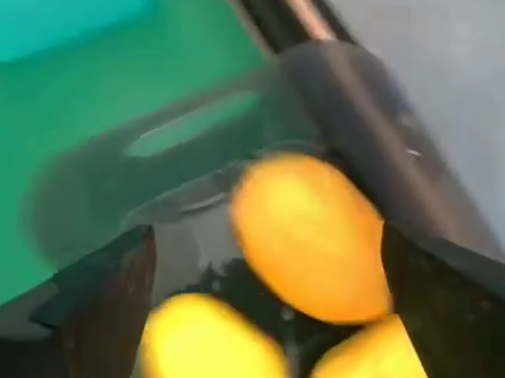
The distance from the fingertips to the yellow-orange fruit at (310, 238) is 7.6 cm.
